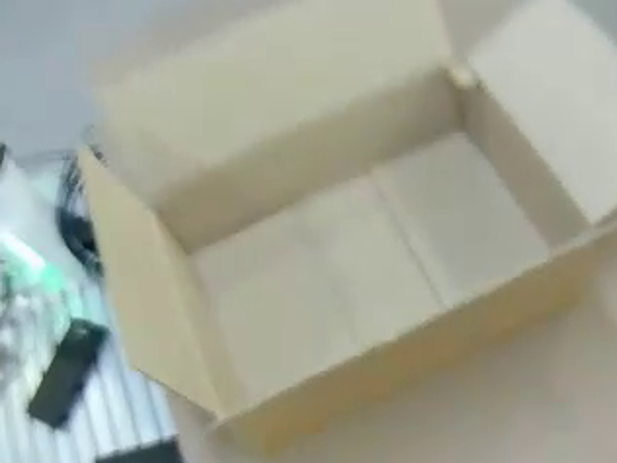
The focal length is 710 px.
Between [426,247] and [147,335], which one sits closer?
[147,335]

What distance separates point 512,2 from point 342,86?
13.62 inches

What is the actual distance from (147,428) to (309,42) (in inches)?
19.67

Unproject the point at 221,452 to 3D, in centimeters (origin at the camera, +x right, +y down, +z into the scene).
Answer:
(-8.5, 20.6, 64.7)

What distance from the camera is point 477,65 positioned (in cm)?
69.5

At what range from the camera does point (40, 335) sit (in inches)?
37.74

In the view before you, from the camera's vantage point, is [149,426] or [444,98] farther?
[149,426]

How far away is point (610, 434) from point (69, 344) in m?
0.688

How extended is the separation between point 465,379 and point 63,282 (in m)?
0.621

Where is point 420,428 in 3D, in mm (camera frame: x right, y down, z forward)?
(99, 177, 615)

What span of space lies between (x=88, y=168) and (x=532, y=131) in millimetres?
401

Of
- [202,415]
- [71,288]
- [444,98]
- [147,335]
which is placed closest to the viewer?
[147,335]

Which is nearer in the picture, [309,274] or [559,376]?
[559,376]

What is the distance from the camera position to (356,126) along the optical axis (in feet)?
2.415

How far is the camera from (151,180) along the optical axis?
2.300 ft

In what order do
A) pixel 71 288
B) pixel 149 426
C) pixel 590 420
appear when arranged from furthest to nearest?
pixel 71 288, pixel 149 426, pixel 590 420

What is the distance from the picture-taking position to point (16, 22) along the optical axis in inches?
108.53

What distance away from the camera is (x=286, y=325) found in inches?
27.77

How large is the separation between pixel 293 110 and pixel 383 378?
282 mm

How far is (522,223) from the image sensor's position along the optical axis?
706mm

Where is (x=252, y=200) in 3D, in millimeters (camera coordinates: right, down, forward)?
(-60, -34, 761)

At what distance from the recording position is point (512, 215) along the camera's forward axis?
2.346 feet

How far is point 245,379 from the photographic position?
68.4 cm
